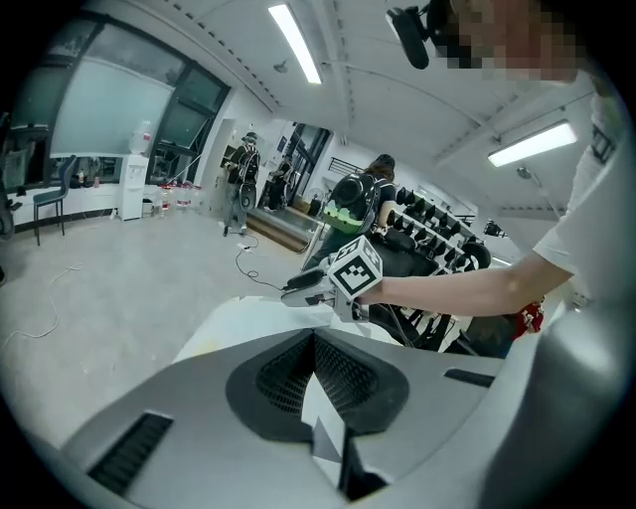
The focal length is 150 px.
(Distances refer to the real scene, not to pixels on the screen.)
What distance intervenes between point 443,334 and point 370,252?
66.5 centimetres

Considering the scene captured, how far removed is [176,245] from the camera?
53.87 inches

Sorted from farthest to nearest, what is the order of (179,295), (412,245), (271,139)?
1. (271,139)
2. (412,245)
3. (179,295)

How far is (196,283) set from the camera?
110.0 centimetres

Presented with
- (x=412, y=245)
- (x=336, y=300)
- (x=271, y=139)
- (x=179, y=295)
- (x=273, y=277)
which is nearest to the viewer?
(x=336, y=300)

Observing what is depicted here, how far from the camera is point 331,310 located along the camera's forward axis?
1.371 feet

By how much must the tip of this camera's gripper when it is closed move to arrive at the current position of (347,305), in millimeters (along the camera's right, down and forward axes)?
(51, 43, 156)

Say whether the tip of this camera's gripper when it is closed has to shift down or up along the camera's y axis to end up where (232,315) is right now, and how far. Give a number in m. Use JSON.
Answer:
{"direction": "down", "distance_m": 0.074}

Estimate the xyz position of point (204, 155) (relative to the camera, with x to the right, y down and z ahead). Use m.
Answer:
(-2.085, -1.843, 2.130)

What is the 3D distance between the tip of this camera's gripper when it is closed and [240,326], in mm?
231

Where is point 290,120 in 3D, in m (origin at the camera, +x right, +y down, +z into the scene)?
(-0.600, -3.204, 2.892)

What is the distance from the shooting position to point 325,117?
2.516m

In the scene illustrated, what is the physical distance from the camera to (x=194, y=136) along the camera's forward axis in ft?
6.221

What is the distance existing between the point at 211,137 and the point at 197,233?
6.207 ft

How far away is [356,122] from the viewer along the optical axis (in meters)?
2.427

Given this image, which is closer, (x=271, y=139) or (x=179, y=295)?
(x=179, y=295)

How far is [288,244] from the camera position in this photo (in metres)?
2.847

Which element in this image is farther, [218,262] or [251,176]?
[251,176]

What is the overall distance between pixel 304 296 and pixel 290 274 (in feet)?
5.740

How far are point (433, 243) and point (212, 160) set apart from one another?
410.4 cm

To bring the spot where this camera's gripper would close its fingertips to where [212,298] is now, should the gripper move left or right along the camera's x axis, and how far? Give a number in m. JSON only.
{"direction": "left", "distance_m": 0.854}

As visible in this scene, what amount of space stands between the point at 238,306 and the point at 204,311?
94.8cm

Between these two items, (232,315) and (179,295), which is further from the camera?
(179,295)

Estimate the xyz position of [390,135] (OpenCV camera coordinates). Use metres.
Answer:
(1.506, -2.396, 2.396)

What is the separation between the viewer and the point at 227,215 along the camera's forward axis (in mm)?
2329

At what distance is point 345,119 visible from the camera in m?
2.348

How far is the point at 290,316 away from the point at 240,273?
1.413 m
